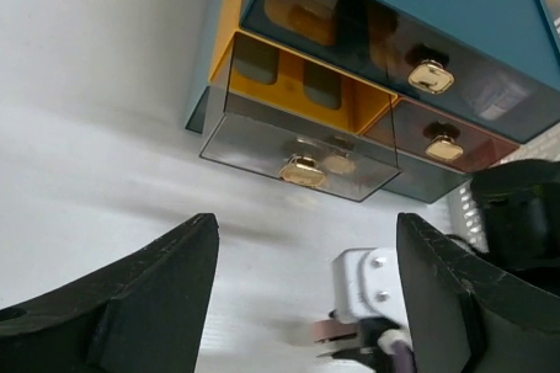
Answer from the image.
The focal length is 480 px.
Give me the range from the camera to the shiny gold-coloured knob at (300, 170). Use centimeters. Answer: around 38.0 centimeters
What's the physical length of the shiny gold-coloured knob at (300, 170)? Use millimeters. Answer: around 36 millimeters
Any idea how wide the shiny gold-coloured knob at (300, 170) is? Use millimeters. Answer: around 24 millimeters
